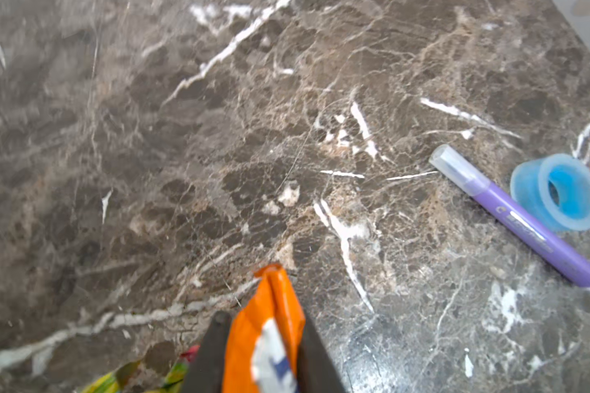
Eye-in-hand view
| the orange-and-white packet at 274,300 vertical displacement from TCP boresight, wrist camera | Up: 1.6cm. |
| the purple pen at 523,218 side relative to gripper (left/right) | Right. |
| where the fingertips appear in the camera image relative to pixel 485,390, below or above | Above. |
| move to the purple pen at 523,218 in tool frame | Right: 17.4cm, down: 2.2cm and forward: 8.7cm. |
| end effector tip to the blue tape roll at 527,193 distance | 21.1cm. |
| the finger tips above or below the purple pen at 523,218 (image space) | Below. |
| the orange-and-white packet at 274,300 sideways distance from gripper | Right: 0.4cm. |
